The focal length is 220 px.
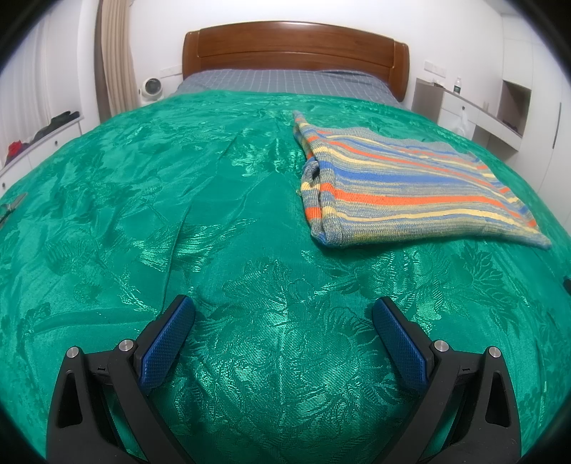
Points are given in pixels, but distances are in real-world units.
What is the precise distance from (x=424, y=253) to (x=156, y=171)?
9.41 inches

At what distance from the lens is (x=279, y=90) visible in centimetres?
98.9

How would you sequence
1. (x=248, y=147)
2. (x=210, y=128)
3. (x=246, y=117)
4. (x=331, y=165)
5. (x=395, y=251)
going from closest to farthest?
1. (x=395, y=251)
2. (x=331, y=165)
3. (x=248, y=147)
4. (x=210, y=128)
5. (x=246, y=117)

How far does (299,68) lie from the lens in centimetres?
127.6

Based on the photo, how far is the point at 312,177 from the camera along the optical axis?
0.531 ft

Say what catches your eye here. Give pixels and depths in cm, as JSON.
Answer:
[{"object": "shiny green floral-patterned bedspread", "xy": [143, 214], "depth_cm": 13.5}]

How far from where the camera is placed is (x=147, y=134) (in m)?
0.297

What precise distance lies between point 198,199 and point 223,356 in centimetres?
10.8

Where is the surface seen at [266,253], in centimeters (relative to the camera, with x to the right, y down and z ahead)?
(-0.9, 0.9, 11.5)

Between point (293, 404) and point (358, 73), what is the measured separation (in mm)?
1787

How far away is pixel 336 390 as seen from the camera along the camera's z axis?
0.073m

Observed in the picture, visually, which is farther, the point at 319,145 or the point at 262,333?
the point at 319,145

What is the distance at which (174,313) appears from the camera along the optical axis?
8.1cm

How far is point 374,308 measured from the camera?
0.095 metres

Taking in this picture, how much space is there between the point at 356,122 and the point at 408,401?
0.468 m

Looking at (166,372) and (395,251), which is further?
(395,251)

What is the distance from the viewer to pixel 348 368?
8.0cm

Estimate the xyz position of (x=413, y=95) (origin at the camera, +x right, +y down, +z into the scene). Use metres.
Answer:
(1.212, -1.300, 1.438)
